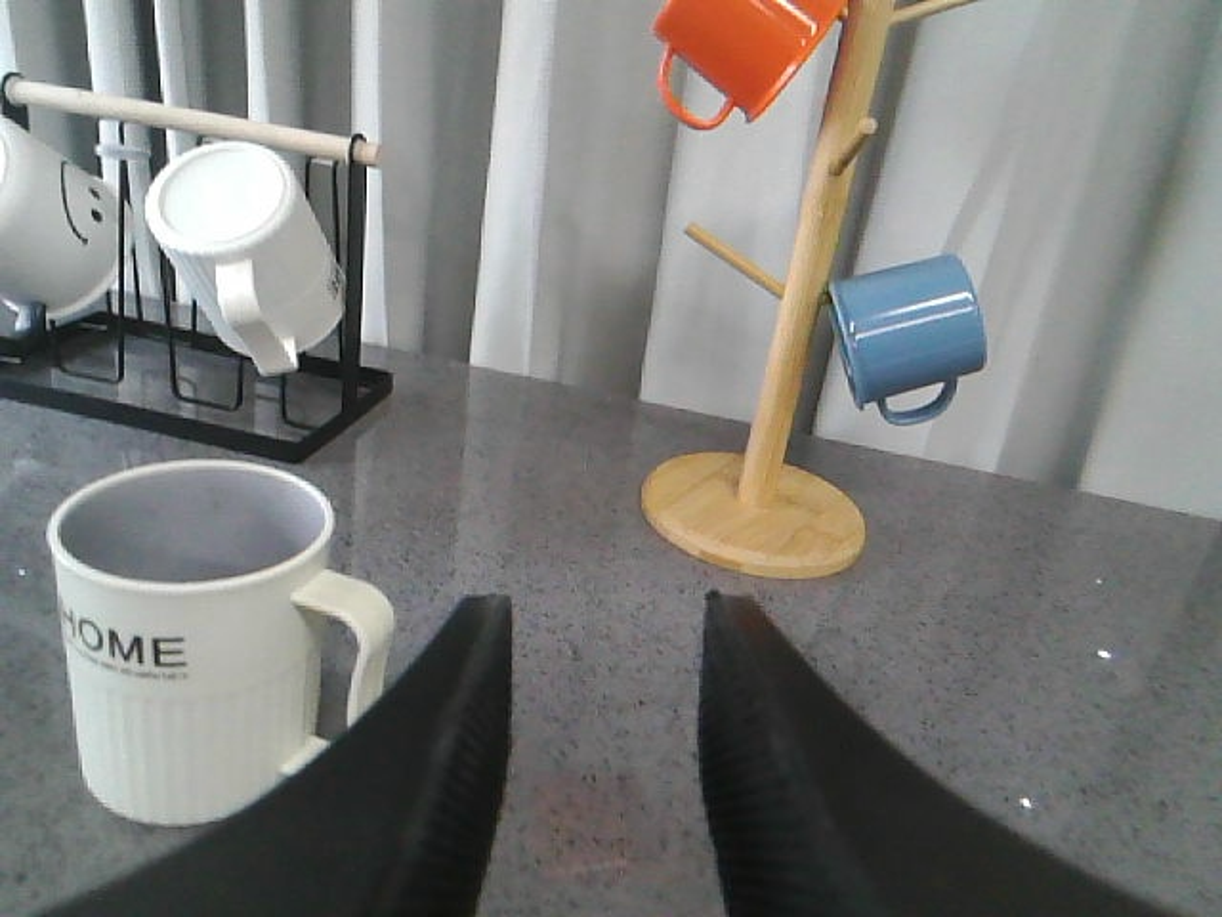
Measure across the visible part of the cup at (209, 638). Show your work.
Actual size ≈ 9.7 cm
Edge pixels: (67, 658), (392, 613)
Size in the image = √((392 - 67)² + (658 - 613)²) = 328 px
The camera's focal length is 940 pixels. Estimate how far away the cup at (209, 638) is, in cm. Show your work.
Depth = focal length · actual size / size in the image = 940 · 9.7 / 328 = 27.8 cm
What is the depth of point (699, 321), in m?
0.687
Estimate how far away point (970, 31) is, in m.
0.569
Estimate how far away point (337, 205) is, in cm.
58.4
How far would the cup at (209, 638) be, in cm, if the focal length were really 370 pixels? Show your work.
Depth = focal length · actual size / size in the image = 370 · 9.7 / 328 = 10.9 cm
